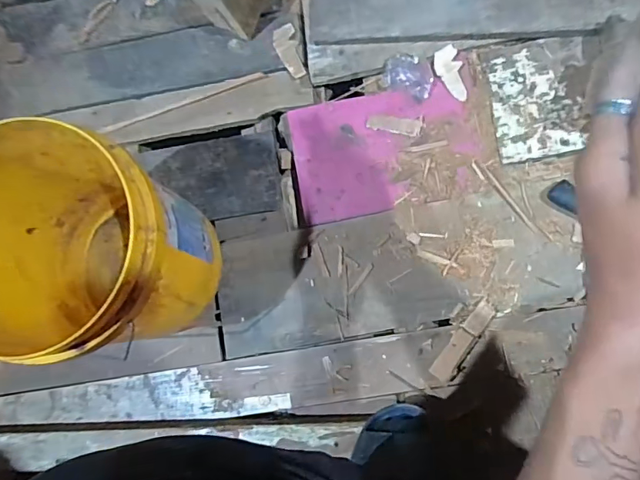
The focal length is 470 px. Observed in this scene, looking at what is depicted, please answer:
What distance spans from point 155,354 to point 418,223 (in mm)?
455

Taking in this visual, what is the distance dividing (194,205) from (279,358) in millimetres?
270

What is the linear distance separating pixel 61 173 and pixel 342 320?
0.428m

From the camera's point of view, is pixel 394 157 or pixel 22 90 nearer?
pixel 394 157

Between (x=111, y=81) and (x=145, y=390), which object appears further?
(x=111, y=81)

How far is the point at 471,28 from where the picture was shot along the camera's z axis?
0.700m

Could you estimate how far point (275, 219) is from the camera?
2.544 ft

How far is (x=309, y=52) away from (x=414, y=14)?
16.8cm

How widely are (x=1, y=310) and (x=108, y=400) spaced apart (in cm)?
21.7

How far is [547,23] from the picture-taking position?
26.42 inches

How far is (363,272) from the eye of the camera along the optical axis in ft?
2.317

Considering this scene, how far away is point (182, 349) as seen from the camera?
0.760 metres

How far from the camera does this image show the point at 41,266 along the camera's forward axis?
0.712 m

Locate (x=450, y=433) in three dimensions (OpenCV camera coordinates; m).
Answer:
(0.185, 0.274, 0.636)

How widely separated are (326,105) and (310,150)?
74 millimetres

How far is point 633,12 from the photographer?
24.10 inches

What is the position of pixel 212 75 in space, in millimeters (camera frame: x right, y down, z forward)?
(-162, -254, 787)

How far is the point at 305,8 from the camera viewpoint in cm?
76.8

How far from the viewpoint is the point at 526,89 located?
67.8 cm

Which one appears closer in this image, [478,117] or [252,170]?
[478,117]

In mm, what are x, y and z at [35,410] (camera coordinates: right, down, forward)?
(-456, 280, 817)
